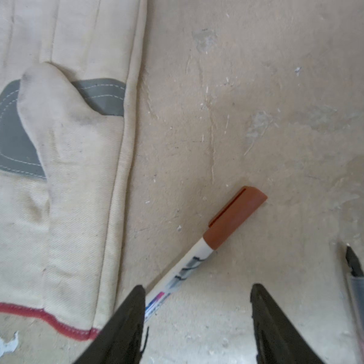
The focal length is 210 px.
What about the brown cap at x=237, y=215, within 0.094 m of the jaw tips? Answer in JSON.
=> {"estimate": true}
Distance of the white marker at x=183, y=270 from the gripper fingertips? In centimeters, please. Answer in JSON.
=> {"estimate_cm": 2.4}
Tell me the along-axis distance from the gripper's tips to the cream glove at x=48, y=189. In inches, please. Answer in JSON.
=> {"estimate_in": 2.2}
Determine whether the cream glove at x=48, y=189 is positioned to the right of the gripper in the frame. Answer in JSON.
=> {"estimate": false}
